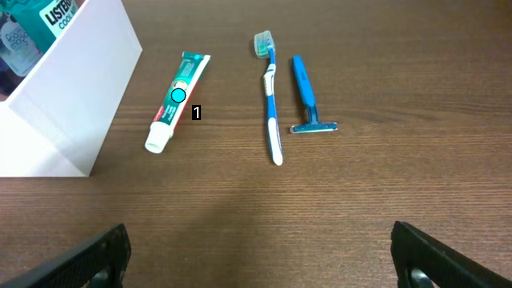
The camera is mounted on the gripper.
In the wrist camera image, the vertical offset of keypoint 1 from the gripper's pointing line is 0.4 cm up.
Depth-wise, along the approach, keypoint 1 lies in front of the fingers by 19.2 cm.
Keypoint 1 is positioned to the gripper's left.
